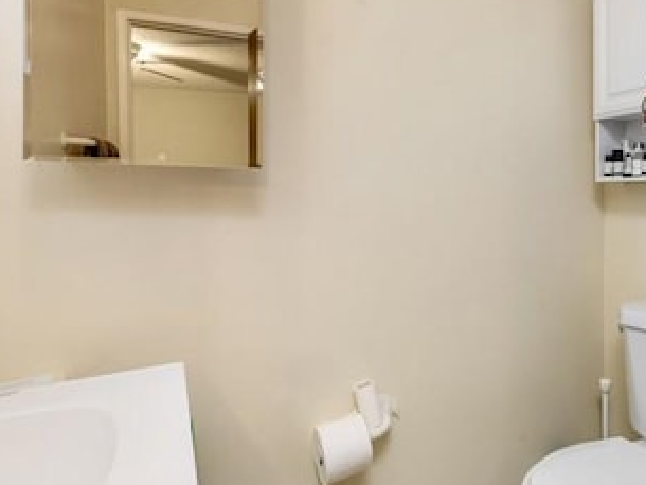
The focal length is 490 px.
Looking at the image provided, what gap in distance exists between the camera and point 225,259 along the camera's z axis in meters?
1.27

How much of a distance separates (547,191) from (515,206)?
15 cm

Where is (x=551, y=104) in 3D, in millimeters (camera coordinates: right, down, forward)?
(798, -481, 1520)

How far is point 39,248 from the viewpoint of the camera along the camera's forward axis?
116cm

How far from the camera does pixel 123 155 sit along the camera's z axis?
1.07 metres

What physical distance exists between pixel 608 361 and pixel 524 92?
104 cm

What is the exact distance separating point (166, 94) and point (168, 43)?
11cm

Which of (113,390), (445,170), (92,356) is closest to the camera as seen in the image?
(113,390)

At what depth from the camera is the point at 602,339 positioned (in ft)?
5.46

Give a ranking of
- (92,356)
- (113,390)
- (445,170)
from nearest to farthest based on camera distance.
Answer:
(113,390), (92,356), (445,170)

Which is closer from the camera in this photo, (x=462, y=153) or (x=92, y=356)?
(x=92, y=356)

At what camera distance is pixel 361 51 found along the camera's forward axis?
1319 mm

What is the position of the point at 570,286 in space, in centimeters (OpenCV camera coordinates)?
(89, 16, 160)

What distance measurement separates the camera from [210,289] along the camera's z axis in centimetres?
127

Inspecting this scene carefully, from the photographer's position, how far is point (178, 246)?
124 cm

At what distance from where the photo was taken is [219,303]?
4.18 ft

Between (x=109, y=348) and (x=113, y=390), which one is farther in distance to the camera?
(x=109, y=348)

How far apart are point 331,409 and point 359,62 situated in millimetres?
951

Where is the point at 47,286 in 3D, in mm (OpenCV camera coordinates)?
(-537, 81, 1174)

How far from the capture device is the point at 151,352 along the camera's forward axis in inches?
48.8

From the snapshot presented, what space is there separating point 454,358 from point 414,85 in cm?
84

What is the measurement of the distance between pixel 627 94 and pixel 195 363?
1439mm

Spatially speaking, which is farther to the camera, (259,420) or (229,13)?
(259,420)
